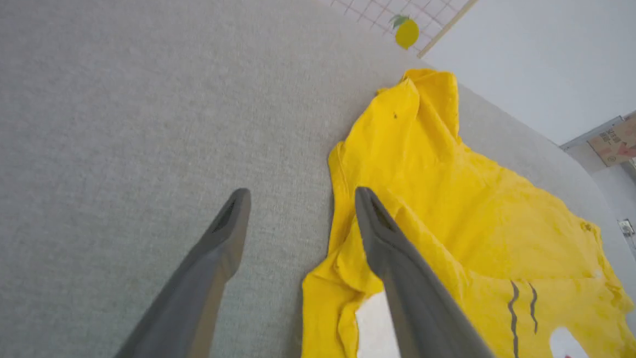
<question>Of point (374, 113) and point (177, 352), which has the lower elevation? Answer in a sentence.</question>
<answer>It's point (374, 113).</answer>
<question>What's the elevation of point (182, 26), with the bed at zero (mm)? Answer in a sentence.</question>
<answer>Its height is 0 mm.</answer>
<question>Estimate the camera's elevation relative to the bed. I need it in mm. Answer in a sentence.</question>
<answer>The camera is at 165 mm.</answer>
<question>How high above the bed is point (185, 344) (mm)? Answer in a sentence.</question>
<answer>It's 96 mm up.</answer>
